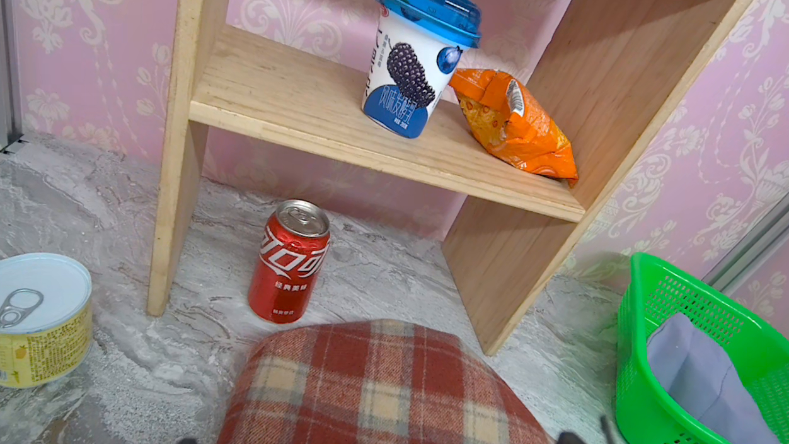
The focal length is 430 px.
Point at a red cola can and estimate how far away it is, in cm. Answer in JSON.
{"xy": [289, 256], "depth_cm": 40.1}
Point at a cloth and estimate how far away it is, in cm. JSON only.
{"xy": [692, 366], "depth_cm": 51.5}
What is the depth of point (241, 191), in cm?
61.2
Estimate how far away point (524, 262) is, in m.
0.500
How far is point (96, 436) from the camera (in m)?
0.316
